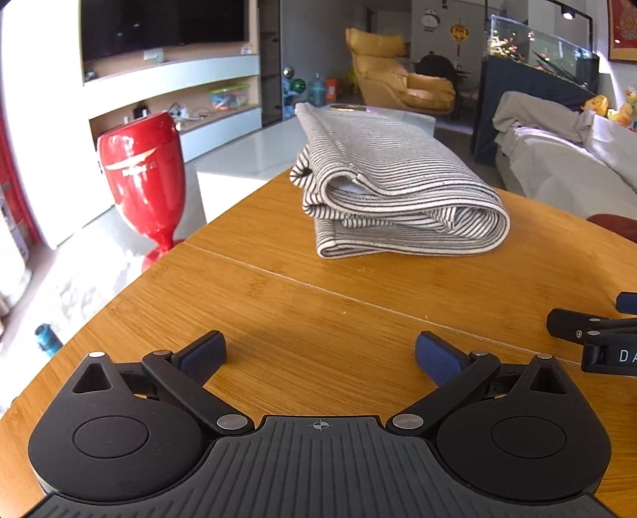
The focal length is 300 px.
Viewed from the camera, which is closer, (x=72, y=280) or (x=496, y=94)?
(x=72, y=280)

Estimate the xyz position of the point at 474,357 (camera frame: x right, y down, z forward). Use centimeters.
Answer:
(5.7, 3.5, 9.6)

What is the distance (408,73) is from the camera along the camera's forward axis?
219.7 centimetres

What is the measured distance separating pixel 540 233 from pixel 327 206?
238mm

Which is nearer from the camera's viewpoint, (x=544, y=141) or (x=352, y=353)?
(x=352, y=353)

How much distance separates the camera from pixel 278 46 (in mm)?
2420

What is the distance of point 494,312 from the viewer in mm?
175

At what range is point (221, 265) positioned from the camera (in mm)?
215

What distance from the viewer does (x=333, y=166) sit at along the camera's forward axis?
7.18 inches

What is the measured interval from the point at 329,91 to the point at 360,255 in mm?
4445

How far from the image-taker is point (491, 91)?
1631 mm

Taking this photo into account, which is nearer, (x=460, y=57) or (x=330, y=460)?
(x=330, y=460)

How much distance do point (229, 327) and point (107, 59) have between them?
1995 mm

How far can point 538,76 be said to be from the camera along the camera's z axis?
1377 millimetres

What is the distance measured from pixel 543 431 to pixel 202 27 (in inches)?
101.95

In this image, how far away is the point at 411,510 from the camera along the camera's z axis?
35 millimetres

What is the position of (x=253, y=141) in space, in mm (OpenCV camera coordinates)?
(-210, -388, 884)

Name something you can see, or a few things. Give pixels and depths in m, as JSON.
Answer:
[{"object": "wooden table", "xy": [319, 311], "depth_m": 0.181}, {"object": "red goblet-shaped stand", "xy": [143, 179], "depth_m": 0.697}, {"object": "folded black-and-white striped garment", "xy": [398, 186], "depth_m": 0.196}]
